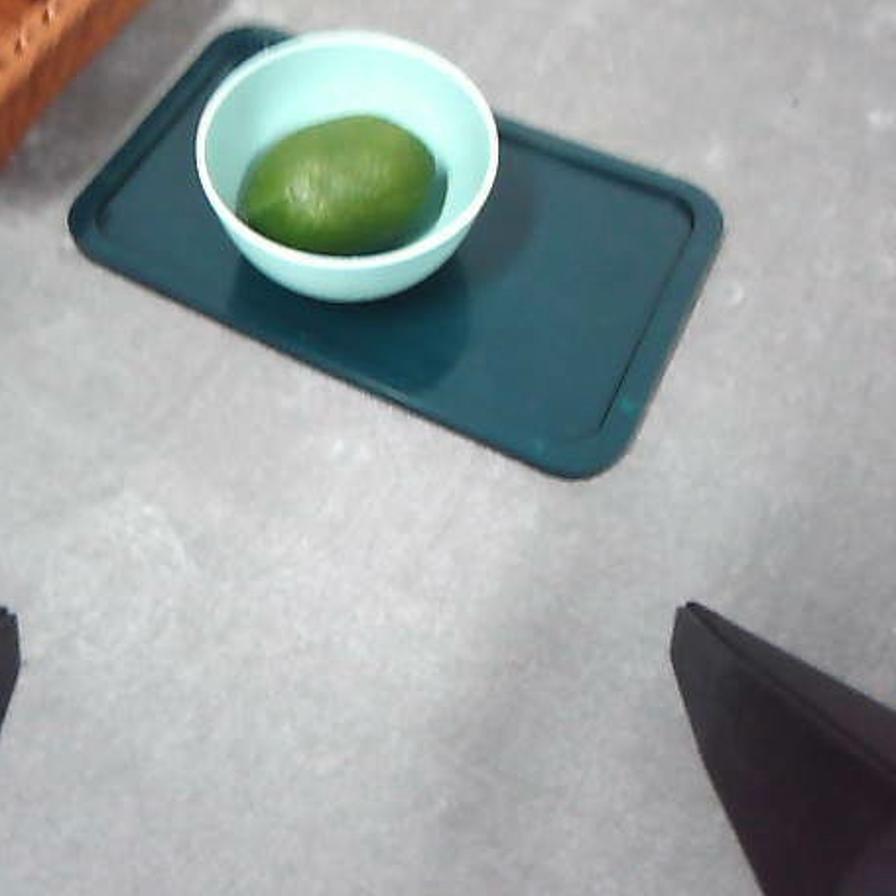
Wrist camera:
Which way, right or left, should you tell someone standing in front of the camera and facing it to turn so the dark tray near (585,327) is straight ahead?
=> left
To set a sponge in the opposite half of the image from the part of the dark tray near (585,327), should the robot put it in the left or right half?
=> left
